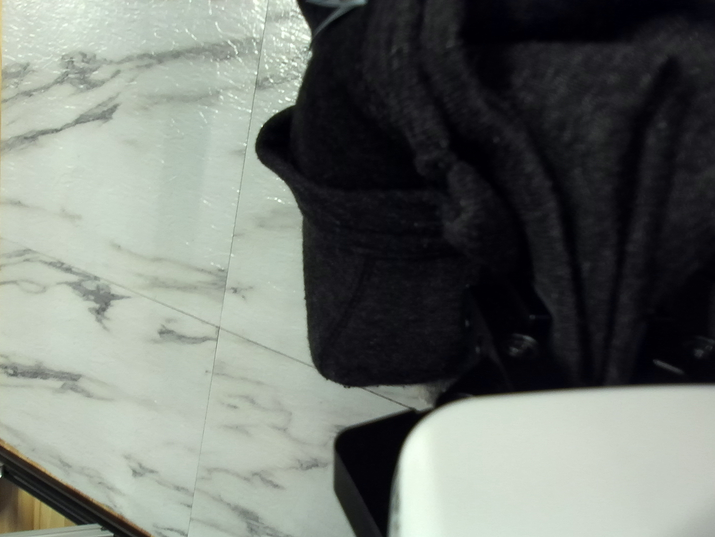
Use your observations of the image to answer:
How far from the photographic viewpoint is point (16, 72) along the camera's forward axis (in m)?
0.514

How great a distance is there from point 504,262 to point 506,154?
27 mm

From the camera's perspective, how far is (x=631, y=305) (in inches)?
4.47

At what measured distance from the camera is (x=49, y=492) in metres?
0.610

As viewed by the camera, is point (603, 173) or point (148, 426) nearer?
point (603, 173)

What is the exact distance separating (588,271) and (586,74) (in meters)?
0.043

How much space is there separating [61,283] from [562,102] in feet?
1.851

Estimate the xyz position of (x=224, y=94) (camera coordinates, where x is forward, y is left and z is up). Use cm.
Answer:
(43.0, 11.0, 14.4)

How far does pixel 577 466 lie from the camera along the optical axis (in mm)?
70

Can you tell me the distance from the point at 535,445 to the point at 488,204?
2.63 inches

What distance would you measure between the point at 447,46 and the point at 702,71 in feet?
0.176

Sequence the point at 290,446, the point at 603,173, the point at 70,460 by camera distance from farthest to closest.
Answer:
the point at 70,460 → the point at 290,446 → the point at 603,173

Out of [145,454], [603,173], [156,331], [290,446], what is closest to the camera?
[603,173]

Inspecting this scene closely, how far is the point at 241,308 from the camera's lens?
0.463 meters

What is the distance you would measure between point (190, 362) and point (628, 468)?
0.475 metres

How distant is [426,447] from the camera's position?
0.244 feet

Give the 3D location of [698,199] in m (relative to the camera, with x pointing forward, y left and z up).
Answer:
(0.115, -0.072, 0.015)

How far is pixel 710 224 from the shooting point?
11.4 centimetres

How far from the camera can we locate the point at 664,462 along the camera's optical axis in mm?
70

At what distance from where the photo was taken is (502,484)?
0.225 ft

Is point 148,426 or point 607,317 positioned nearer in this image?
point 607,317

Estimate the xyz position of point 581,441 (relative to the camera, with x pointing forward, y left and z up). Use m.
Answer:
(0.073, -0.031, -0.024)

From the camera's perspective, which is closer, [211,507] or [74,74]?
[74,74]
